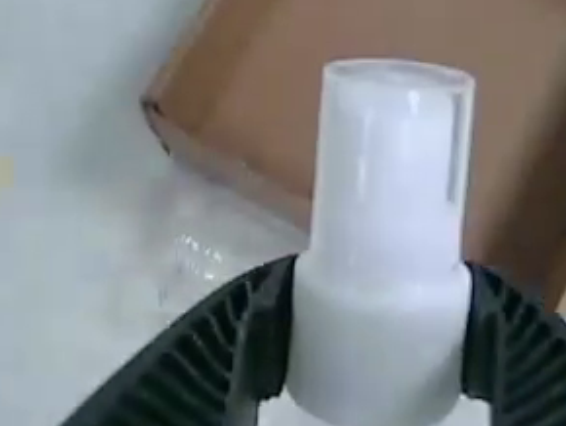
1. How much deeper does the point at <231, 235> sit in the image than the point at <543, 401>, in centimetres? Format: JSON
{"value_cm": 24.6}
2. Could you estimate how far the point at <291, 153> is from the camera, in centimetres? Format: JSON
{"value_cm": 35.2}
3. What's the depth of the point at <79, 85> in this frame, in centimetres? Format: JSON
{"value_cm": 37.3}
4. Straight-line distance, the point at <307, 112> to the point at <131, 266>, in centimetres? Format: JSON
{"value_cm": 9.1}
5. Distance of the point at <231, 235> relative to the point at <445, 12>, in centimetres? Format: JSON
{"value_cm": 13.2}
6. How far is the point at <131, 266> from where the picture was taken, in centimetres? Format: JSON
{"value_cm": 34.6}
